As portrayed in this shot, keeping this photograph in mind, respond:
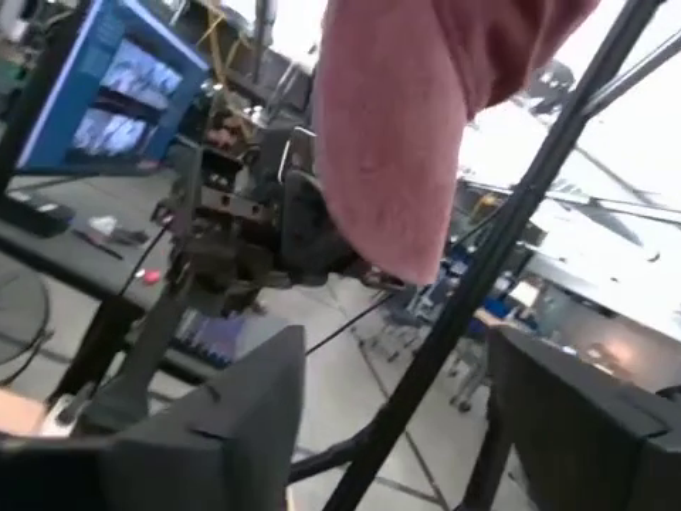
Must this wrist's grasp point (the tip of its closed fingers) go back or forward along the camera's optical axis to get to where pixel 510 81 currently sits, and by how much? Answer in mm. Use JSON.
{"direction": "forward", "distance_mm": 70}

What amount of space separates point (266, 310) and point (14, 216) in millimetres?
780

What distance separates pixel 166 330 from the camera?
2.091 ft

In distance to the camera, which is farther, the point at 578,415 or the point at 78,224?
the point at 78,224

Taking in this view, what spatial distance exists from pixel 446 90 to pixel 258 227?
157 millimetres

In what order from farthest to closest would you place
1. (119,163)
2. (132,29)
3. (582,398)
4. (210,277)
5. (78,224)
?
(119,163)
(78,224)
(132,29)
(210,277)
(582,398)

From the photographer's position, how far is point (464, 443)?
13.162ft

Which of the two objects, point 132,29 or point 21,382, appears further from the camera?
point 21,382

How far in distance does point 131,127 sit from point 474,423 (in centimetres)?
440.4

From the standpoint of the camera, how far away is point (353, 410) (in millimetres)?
3456

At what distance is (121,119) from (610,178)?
433.1 centimetres

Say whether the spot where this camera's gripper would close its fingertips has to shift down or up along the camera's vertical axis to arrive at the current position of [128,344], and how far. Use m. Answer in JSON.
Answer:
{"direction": "down", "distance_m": 0.168}

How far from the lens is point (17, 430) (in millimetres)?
678

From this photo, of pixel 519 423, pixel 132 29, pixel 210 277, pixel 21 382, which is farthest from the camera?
pixel 21 382

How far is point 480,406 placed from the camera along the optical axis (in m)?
4.988

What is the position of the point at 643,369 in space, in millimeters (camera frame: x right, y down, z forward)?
(3303, 1246, 4864)

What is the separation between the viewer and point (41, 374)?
2050mm

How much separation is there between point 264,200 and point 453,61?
0.513 ft

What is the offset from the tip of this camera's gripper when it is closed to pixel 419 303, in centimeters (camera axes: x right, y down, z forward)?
(92.8, 54.9, 535.6)

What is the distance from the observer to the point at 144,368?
626mm

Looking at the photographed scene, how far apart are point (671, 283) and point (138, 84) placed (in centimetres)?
548.6

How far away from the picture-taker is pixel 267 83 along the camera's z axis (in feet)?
16.037

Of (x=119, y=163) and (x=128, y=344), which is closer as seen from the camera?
(x=128, y=344)

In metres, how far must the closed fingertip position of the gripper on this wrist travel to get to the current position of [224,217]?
0.185

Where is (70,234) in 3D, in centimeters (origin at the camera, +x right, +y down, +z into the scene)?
(-63.3, -4.8, 108.5)

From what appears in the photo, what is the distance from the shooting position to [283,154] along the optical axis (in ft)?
1.080

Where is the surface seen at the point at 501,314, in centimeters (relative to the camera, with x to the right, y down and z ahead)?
(189.4, 69.3, 533.7)
